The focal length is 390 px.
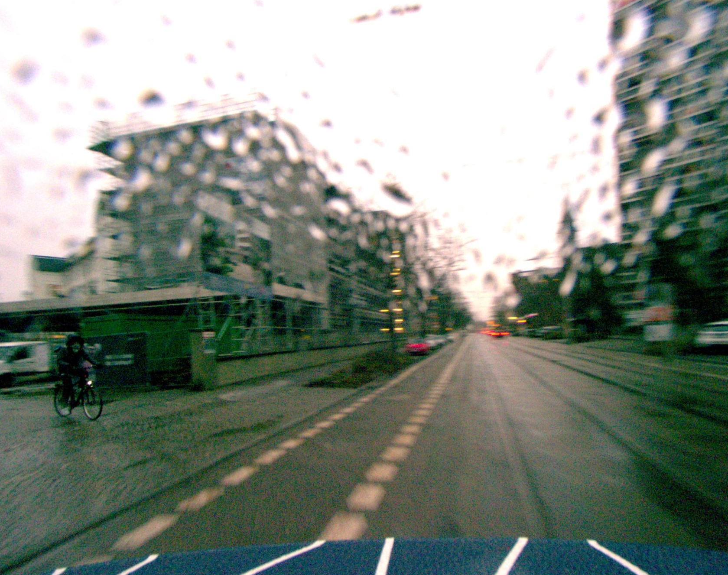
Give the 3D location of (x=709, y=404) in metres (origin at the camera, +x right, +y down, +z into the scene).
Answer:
(6.60, 2.19, 6.85)

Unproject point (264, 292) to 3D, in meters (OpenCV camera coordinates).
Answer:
(-4.36, 0.30, 18.04)

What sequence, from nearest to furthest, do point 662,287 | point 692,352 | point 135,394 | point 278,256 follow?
point 135,394
point 692,352
point 662,287
point 278,256

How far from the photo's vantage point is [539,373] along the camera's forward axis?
13065 mm

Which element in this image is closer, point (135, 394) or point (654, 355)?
point (135, 394)

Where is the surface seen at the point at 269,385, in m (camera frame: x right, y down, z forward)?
(-3.39, 3.59, 14.22)

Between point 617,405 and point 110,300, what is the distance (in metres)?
35.8

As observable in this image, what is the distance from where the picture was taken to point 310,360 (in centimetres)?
2077

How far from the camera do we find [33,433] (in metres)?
8.18

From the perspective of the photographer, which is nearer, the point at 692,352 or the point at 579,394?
the point at 579,394

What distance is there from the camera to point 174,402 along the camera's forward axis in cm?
1129

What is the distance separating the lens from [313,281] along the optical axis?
4145 centimetres

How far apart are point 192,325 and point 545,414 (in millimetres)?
15730

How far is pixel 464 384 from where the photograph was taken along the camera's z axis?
11.7 metres

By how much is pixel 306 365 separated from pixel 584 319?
2078 inches

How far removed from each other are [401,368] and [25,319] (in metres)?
41.6

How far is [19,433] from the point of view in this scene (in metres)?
8.13

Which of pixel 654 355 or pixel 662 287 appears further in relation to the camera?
pixel 662 287

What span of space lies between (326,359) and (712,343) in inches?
742

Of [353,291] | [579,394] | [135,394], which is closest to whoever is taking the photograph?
[579,394]

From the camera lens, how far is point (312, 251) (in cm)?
4185

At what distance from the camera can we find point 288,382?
49.3 feet

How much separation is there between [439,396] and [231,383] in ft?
25.7
